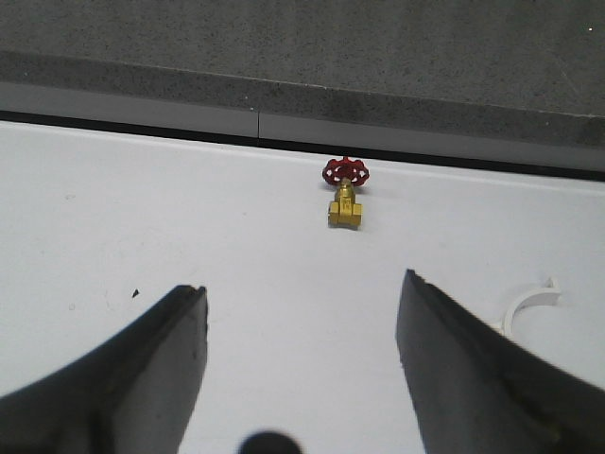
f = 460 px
What's the range from the camera to point 80,227?
A) 141 cm
B) 81 cm
C) 46 cm
C
Compare point 43,330 with point 182,414: which one is closer to the camera?
A) point 182,414
B) point 43,330
A
Looking at this photo, what's the depth of point 486,88?
A) 32 cm
B) 52 cm
C) 86 cm
B
From this vantage point, how far off is point 428,218?
A) 110 cm
B) 51 cm
C) 162 cm
D) 75 cm
B
Estimate the distance between the camera and point 302,104.
A) 90 cm
B) 154 cm
C) 31 cm
D) 52 cm
D
What is the depth value of point 17,273?
A) 177 cm
B) 20 cm
C) 86 cm
D) 42 cm
D
Taking depth into account, what's the distance between point 486,88 and point 17,273?
A) 51 cm
B) 25 cm
A
What's the spatial distance between point 182,414 and point 43,330?
A) 15 cm
B) 23 cm
C) 34 cm
D) 10 cm
C
